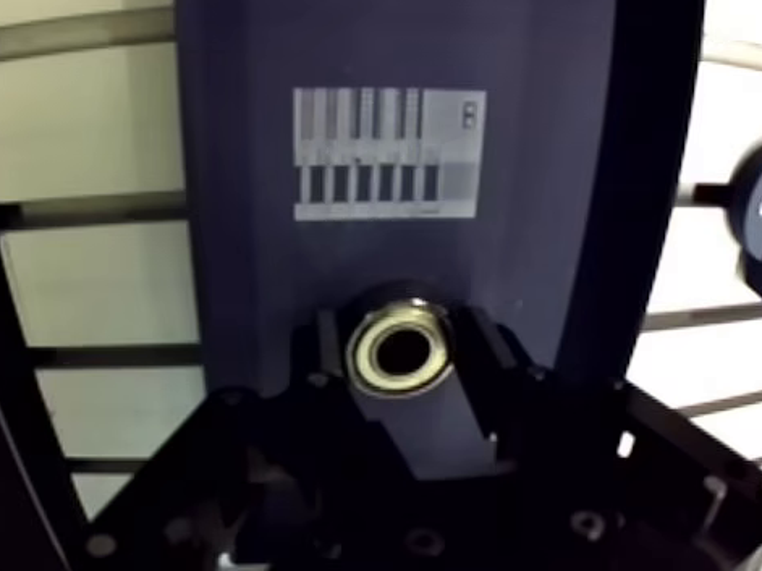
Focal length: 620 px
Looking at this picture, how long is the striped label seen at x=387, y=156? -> 50 millimeters.
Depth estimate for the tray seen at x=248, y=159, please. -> 155 millimeters.
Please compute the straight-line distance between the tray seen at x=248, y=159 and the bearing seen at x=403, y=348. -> 71 millimeters.
